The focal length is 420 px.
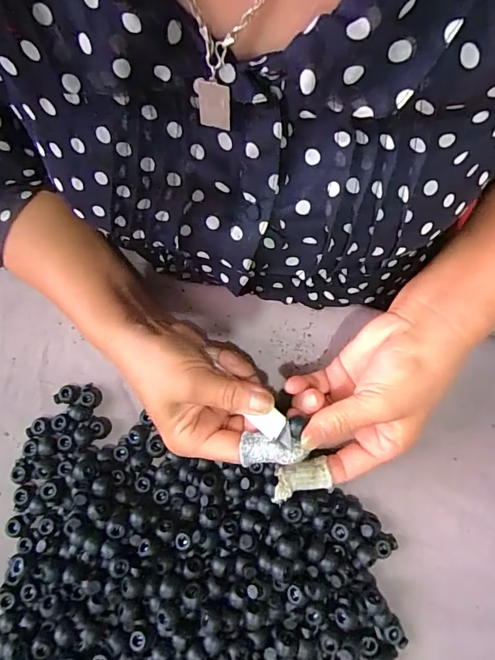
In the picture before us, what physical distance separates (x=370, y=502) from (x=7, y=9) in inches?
14.69

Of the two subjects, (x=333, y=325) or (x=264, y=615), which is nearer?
(x=264, y=615)

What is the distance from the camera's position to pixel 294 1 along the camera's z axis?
168 mm

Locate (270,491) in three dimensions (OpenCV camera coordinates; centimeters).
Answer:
(1.7, 12.0, 31.0)

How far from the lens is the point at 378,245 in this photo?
0.24m

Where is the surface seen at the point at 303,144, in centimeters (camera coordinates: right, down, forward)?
(2.9, -9.6, 21.6)

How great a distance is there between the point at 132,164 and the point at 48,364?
215 millimetres

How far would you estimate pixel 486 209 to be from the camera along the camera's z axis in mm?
287

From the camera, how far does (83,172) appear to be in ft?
0.80

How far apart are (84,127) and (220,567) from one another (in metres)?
0.29

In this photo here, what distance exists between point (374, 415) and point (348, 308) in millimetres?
129

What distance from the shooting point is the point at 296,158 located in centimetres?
22.0

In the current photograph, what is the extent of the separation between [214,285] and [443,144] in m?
0.21

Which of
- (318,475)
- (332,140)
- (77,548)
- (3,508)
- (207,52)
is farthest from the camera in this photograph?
(3,508)

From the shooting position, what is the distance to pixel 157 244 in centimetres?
26.6

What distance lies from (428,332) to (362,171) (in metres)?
0.11

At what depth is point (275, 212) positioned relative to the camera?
0.750 ft

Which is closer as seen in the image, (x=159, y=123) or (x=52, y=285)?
(x=159, y=123)

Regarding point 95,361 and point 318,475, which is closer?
point 318,475

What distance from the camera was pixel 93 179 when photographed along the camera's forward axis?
0.25 m

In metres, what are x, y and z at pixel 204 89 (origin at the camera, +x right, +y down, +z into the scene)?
(-0.020, -0.113, 0.197)

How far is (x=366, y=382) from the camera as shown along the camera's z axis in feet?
0.86

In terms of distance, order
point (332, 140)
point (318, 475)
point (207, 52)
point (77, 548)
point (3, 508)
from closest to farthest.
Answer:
1. point (207, 52)
2. point (332, 140)
3. point (318, 475)
4. point (77, 548)
5. point (3, 508)
